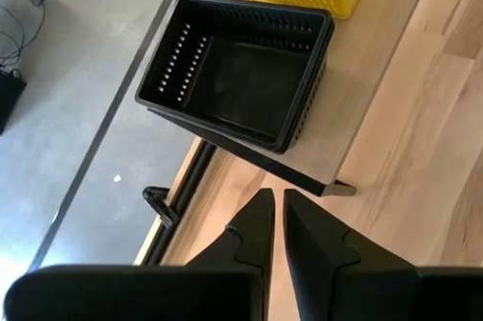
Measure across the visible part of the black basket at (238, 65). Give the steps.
Physical size ≈ 12.4 cm
Edge pixels: (213, 131), (257, 2)
Size in the image = √((257 - 213)² + (131 - 2)²) = 136 px
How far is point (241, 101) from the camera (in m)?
0.331
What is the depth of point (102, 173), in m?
1.795
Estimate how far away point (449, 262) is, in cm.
34.6
